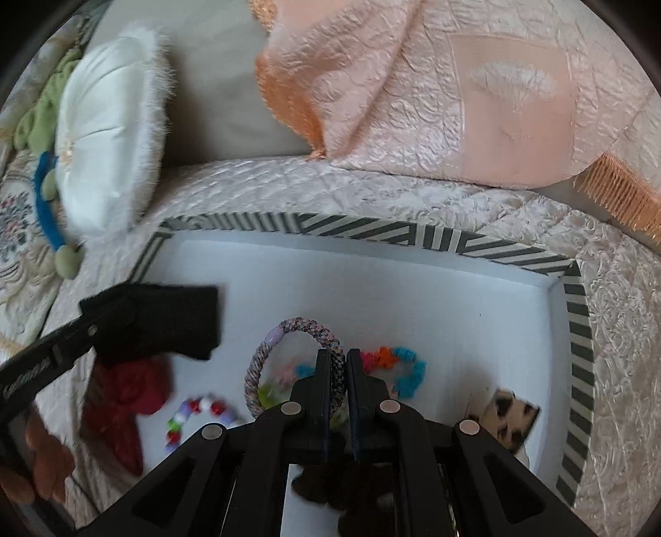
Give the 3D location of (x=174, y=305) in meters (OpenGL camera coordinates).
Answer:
(-0.110, -0.008, -0.153)

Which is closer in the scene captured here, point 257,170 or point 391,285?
point 391,285

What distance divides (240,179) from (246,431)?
0.967ft

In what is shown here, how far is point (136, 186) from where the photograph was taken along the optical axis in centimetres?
22.6

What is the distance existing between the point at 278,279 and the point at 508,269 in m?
0.15

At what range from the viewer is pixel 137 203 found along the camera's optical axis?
24.9 cm

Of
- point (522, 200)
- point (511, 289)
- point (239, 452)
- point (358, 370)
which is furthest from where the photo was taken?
point (522, 200)

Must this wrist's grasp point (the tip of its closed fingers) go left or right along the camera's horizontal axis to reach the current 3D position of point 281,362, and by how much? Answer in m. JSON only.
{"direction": "left", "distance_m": 0.031}

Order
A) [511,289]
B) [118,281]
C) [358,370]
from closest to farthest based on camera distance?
[358,370], [511,289], [118,281]

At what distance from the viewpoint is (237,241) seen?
0.20 meters

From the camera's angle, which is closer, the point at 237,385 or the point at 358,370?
the point at 358,370

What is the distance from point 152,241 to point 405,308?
0.726 ft

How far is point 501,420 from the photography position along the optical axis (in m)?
0.08

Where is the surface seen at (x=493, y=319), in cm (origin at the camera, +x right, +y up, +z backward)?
(9.7, -1.6, -13.2)

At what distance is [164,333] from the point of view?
0.14 m

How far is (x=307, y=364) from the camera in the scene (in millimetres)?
142

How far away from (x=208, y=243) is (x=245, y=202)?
0.06m

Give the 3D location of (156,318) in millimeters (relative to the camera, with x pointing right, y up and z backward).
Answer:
(-121, -17, -144)

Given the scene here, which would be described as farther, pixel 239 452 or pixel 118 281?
pixel 118 281

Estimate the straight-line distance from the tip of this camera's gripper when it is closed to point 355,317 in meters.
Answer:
0.03

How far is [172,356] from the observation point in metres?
0.16

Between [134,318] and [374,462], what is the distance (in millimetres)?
165

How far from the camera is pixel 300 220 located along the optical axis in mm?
158

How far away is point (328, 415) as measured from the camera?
78mm

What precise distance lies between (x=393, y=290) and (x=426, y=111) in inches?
6.31

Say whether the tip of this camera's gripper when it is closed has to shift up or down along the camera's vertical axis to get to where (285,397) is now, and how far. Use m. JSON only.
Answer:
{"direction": "down", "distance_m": 0.021}

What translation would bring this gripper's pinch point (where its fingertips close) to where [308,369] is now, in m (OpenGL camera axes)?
(-0.015, -0.007, -0.010)
